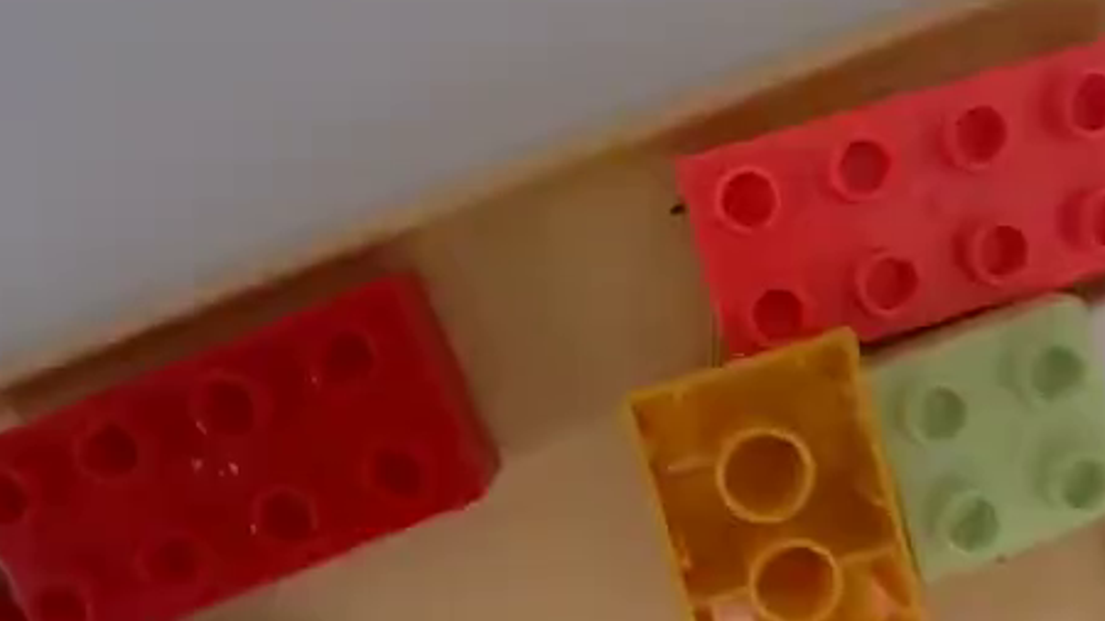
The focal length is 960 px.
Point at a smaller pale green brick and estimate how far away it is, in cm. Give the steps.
Location: (998, 438)
Edges: (971, 326), (1033, 546)
Size in the image = √((1033 - 971)² + (546 - 326)²) = 229 px
Real size ≈ 3.3 cm
Distance = focal length × real size / size in the image = 960 × 3.3 / 229 = 13.8 cm
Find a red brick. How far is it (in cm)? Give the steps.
Location: (936, 190)
Edges: (894, 94), (959, 318)
Size in the image = √((959 - 894)² + (318 - 94)²) = 233 px
Real size ≈ 3.3 cm
Distance = focal length × real size / size in the image = 960 × 3.3 / 233 = 13.6 cm
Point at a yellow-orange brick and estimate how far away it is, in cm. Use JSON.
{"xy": [794, 585], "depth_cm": 13.3}
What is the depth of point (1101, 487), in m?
0.138
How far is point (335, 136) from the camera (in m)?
0.140
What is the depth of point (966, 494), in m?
0.135
